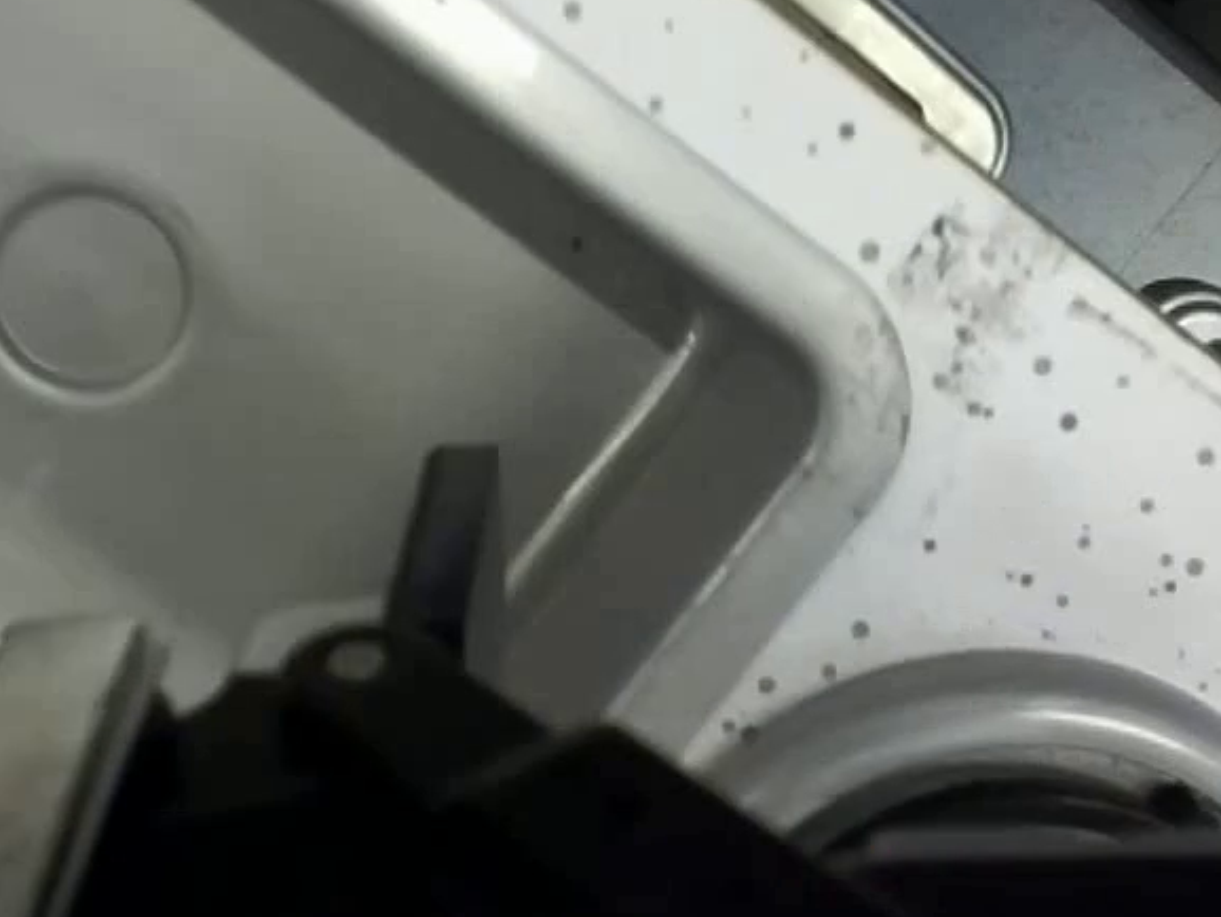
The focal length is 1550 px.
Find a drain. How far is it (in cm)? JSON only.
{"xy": [81, 271], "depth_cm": 30.9}
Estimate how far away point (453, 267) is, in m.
0.314
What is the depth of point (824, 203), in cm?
24.1
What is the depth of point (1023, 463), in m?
0.249
